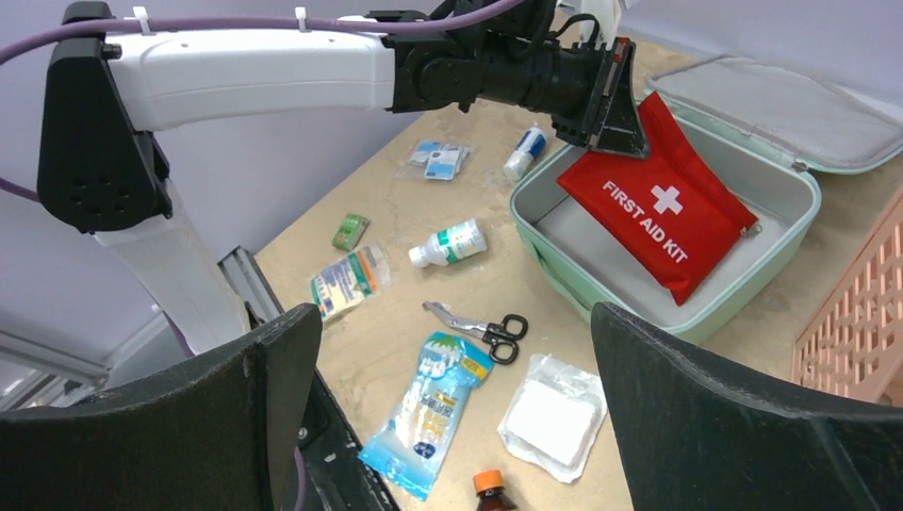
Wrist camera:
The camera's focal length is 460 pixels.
side offset from the fingertips to the scissors at <479, 325>: Right: 2.6 centimeters
the scissors at <479, 325> forward separation from the fingertips along the gripper's axis: 21.3 centimeters
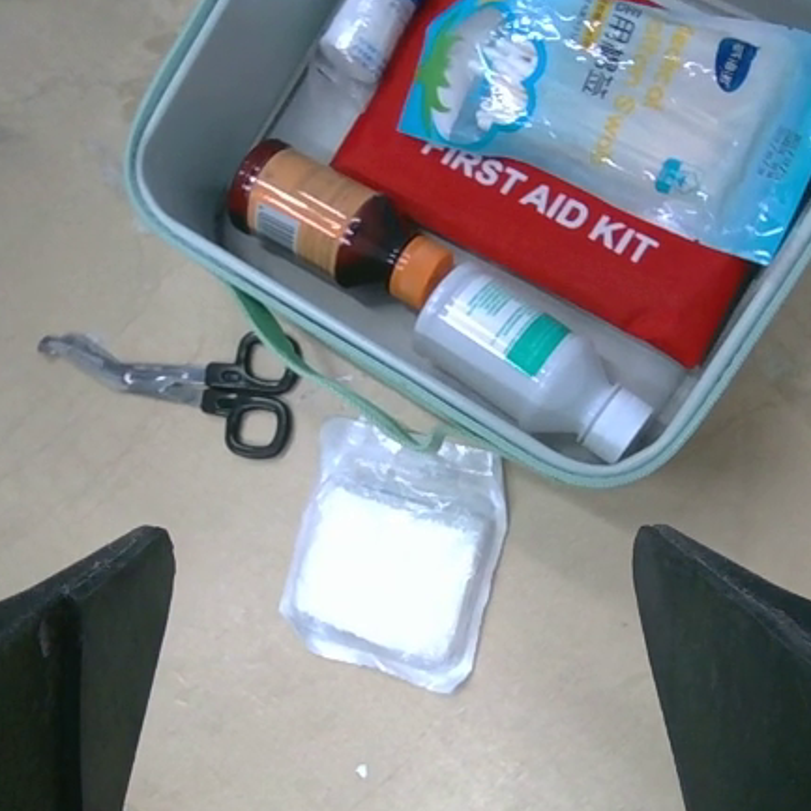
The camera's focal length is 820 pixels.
side offset from the fingertips to the brown bottle at <323, 205>: Left: 3.6 centimeters
the blue-white packet at <632, 88> forward separation from the fingertips along the gripper's axis: 24.4 centimeters
